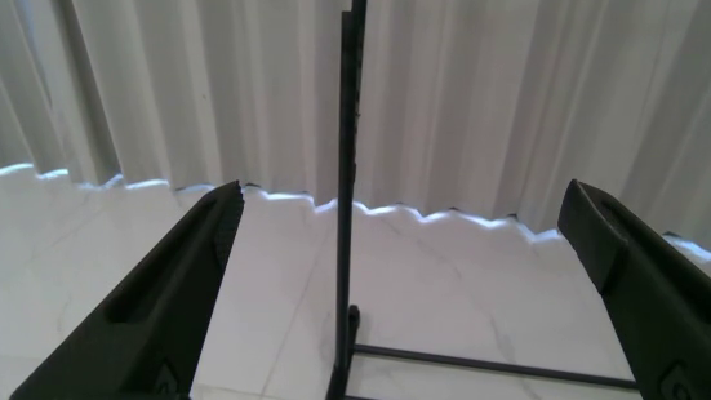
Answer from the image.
[request] What depth would a depth sensor at the camera report for pixel (36, 180) (meters)?
[reply] Close to 1.54 m.
[request] Depth of pixel (710, 103) from the viewer (meters)?
[reply] Pixel (710, 103) sits about 1.14 m away.
[request] Depth-wise, pixel (530, 103) or pixel (311, 227): which comes first?
[reply] Pixel (530, 103) is closest.
